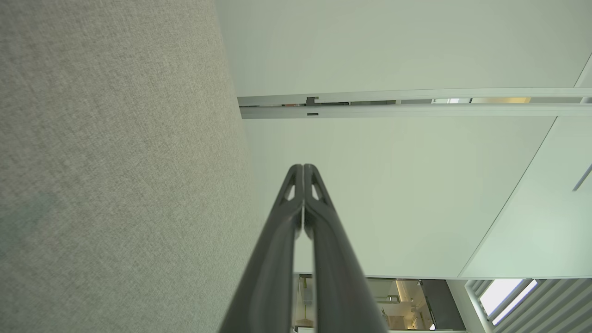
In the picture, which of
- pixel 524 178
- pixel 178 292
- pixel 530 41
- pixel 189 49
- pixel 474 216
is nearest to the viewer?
pixel 178 292

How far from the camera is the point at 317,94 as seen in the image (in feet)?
2.193

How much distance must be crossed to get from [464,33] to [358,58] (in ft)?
0.878

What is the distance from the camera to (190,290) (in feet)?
0.775

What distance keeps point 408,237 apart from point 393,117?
57.7 cm

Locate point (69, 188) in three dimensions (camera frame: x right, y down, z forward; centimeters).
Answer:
(-13.2, 1.7, 12.6)

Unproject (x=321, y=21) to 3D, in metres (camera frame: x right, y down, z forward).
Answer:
(0.063, -0.350, 0.565)

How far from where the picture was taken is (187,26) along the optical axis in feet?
0.783

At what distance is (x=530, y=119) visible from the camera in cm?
66.2

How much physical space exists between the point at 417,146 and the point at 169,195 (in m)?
0.747

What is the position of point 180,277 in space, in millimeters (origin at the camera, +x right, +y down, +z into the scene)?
(-115, 117, 220)

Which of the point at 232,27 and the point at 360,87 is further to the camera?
the point at 360,87

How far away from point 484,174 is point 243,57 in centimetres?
89.5

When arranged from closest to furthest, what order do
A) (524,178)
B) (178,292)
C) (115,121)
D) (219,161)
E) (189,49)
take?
(115,121)
(178,292)
(189,49)
(219,161)
(524,178)

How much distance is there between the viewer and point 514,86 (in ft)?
2.018

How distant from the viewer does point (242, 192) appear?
38.8cm

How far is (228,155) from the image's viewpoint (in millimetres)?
335

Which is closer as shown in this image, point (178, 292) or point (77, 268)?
point (77, 268)

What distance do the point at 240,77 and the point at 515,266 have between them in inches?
58.07

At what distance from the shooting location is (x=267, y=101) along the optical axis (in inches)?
27.43

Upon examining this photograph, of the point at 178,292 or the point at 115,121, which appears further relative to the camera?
the point at 178,292

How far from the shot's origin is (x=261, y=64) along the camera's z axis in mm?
635

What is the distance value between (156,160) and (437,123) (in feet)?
2.504
